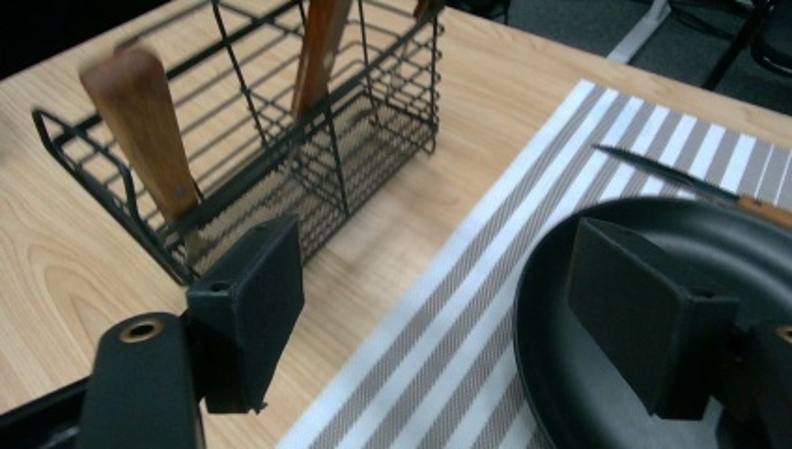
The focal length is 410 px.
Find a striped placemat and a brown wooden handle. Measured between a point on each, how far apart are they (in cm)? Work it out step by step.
Striped placemat: pixel (424, 391), depth: about 23.1 cm
Brown wooden handle: pixel (318, 51), depth: about 15.5 cm
Difference in the image plane: about 16.8 cm
Depth difference = 23.1 - 15.5 = 7.6 cm
Straight-line distance = sqrt(difference in the image plane^2 + depth difference^2) = sqrt(16.8^2 + 7.6^2) = 18.4 cm
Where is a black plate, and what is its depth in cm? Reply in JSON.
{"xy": [589, 412], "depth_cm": 21.6}
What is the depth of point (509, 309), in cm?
25.8
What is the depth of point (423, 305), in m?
0.26
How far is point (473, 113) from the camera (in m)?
0.37
